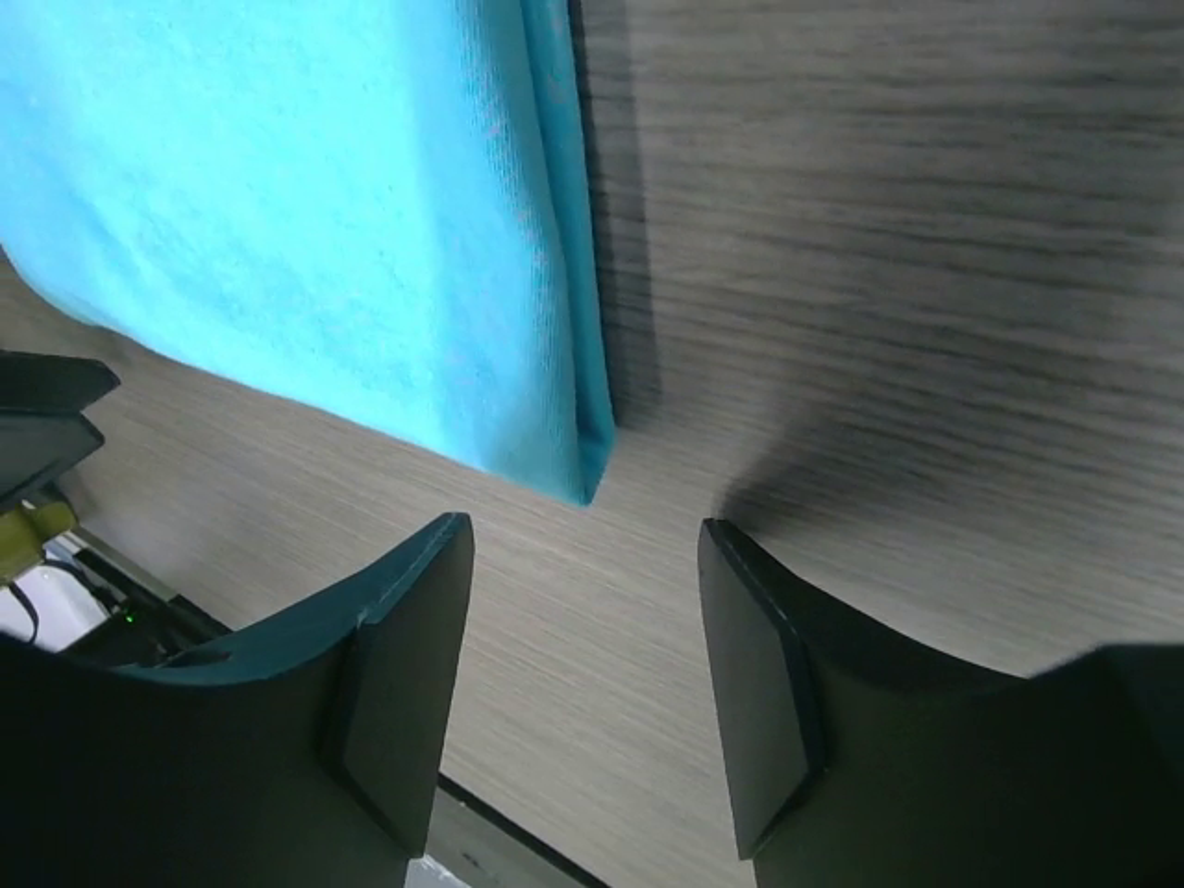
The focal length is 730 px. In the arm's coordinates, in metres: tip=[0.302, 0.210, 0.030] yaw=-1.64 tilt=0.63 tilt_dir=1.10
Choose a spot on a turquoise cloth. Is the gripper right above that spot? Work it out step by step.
Turquoise cloth: at (319, 198)
Spot straight below the gripper: (625, 486)
Offset right in the image ≈ -0.066 m
Offset up in the image ≈ 0.056 m
Image right, in the arm's axes = (cos(yaw), sin(yaw)) = (cos(-1.64), sin(-1.64)) = (-0.069, -0.998)
Image up, in the arm's axes = (-sin(yaw), cos(yaw)) = (0.998, -0.069)
Move = offset right × image right + offset up × image up = -0.066 × (-0.069, -0.998) + 0.056 × (0.998, -0.069) = (0.060, 0.062) m
Target = tip + move = (0.302, 0.210) + (0.060, 0.062) = (0.362, 0.272) m
Length of the move = √(0.060² + 0.062²) = 0.086 m
Lined up (within 0.02 m)? 0.086 ≥ 0.02, so no
